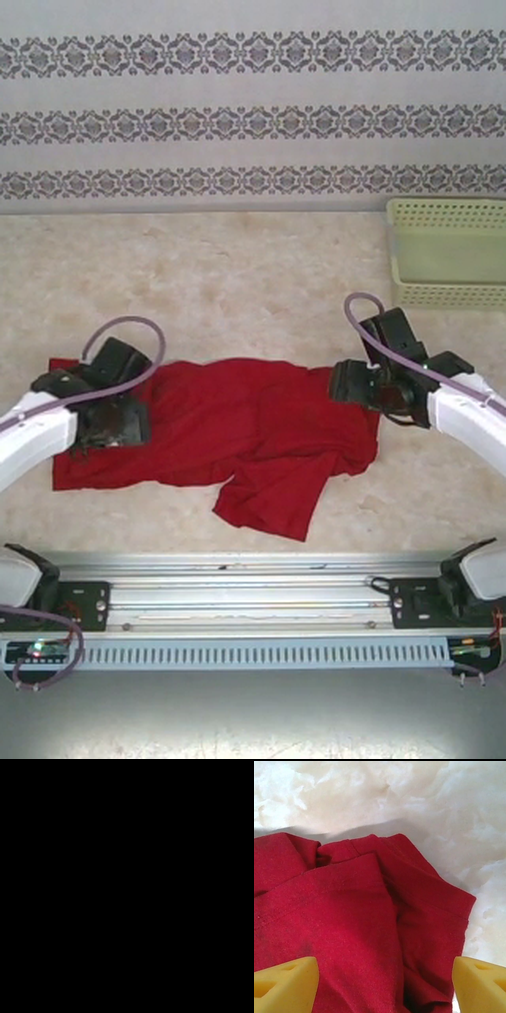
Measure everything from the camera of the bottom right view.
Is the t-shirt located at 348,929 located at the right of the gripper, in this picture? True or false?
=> False
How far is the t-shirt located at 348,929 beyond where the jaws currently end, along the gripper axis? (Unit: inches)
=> 2.1
